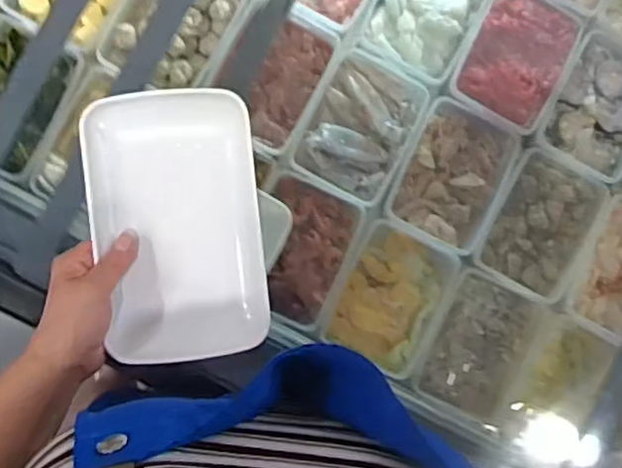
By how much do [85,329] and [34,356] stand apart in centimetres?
4.0

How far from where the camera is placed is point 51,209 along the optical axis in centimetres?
60.0

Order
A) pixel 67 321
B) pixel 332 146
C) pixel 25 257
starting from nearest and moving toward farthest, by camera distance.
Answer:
pixel 67 321
pixel 25 257
pixel 332 146

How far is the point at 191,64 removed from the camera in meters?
0.828

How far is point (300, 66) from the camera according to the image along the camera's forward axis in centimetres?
85.4

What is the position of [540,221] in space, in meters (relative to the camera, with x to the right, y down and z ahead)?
(0.308, -0.017, 0.880)

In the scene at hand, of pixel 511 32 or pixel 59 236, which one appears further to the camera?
pixel 511 32

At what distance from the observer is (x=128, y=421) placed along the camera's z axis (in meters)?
0.346

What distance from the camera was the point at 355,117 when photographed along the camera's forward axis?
83.2cm

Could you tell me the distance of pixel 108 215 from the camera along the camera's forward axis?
52.3 cm

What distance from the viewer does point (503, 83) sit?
830 mm

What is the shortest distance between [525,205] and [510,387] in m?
0.243

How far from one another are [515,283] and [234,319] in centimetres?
46.4

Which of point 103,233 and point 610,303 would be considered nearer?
point 103,233

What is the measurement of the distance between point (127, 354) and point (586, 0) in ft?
2.421

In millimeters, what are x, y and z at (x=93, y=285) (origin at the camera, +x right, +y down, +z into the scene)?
(-168, 39, 508)

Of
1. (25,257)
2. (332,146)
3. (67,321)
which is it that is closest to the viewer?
(67,321)

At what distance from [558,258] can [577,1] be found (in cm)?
33.9

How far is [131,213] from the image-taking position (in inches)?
20.95

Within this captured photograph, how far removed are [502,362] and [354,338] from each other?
0.669ft

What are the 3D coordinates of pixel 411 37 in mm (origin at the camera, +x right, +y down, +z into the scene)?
(132, -259, 863)

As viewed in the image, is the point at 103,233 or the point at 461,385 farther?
the point at 461,385

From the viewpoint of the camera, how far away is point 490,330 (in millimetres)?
882
